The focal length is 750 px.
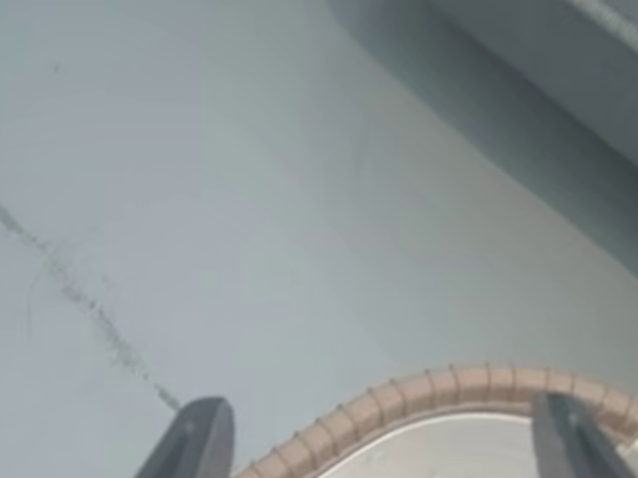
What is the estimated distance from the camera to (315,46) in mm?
491

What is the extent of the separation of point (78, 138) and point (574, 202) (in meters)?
0.284

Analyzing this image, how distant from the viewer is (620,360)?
393mm

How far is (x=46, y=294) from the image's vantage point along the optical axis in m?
0.381

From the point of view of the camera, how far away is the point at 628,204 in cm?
45.2

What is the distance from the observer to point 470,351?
1.266 feet

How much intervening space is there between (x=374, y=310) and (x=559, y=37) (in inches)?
6.22

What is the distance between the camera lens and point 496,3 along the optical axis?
0.360 metres

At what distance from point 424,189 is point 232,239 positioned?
0.115 m

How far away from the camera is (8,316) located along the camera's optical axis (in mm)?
372

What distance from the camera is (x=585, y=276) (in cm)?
42.0

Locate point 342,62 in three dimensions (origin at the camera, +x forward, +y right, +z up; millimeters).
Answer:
(487, 16, 108)

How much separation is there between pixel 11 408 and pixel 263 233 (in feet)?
0.496

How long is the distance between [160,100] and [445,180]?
16.9cm

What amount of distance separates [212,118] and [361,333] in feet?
0.510

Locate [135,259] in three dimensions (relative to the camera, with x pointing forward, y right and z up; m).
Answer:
(0.396, -0.092, -0.012)

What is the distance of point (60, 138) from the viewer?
43.2cm

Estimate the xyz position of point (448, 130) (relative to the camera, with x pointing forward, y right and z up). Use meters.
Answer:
(0.467, 0.080, 0.065)
